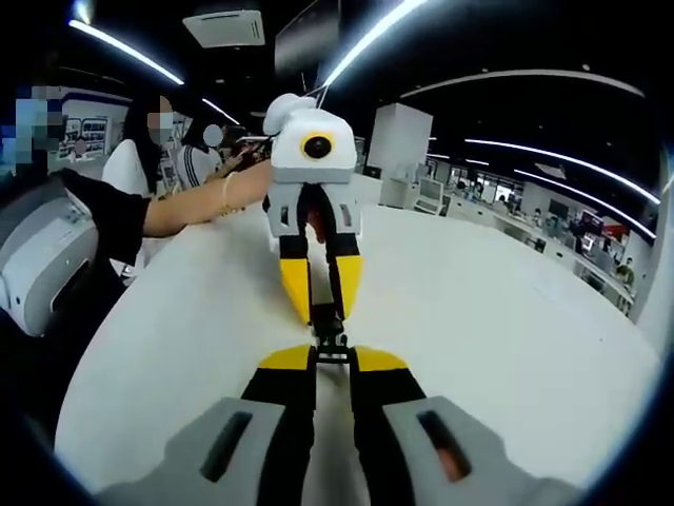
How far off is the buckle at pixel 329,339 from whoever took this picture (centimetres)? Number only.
15.0

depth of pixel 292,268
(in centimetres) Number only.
17.6

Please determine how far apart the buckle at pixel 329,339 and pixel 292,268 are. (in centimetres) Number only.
6.4

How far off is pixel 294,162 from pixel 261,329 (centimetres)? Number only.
14.8

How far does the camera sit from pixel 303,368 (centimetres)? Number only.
8.9

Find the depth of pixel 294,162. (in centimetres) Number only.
18.5

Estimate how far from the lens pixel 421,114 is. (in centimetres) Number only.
415.5

